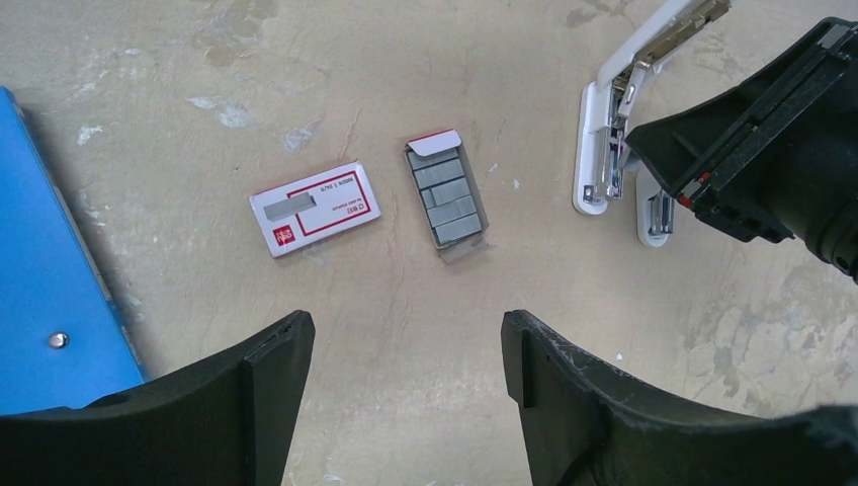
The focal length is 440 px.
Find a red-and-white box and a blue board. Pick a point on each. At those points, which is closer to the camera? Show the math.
Red-and-white box: at (308, 210), depth ≈ 25.2 cm
Blue board: at (55, 296), depth ≈ 20.4 cm
Depths: 20.4 < 25.2
Closer: blue board
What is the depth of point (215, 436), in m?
0.081
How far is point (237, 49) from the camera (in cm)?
25.6
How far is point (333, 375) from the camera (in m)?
0.270
